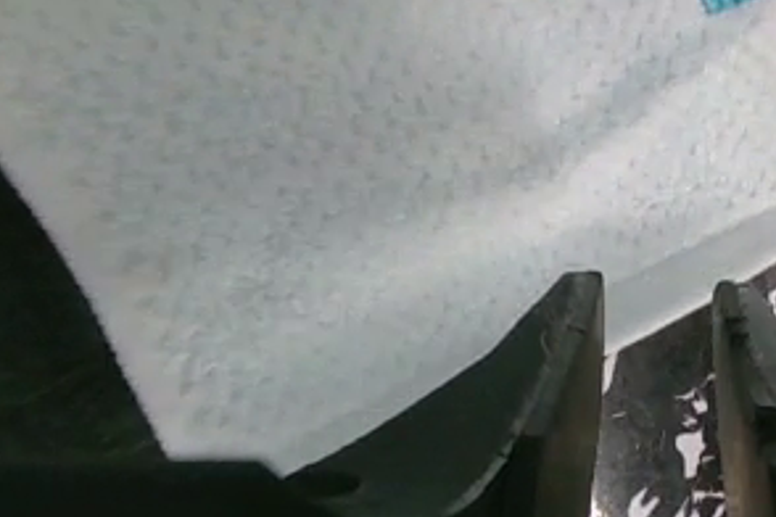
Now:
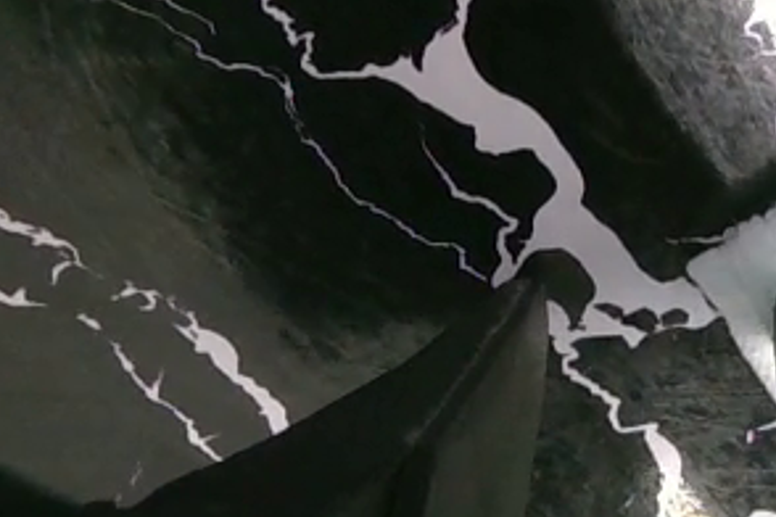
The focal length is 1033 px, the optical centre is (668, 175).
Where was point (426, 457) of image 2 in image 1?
on the gripper
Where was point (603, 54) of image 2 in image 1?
out of view
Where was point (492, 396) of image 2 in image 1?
on the gripper
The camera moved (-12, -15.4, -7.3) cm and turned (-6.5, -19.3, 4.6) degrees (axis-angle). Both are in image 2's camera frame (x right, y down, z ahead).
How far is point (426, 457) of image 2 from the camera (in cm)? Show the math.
In image 1: it moves with the camera, so can't triangulate
Depth ≈ 8.3 cm
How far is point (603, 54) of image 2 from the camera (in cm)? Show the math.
In image 1: out of view, so can't triangulate
Depth ≈ 13.7 cm
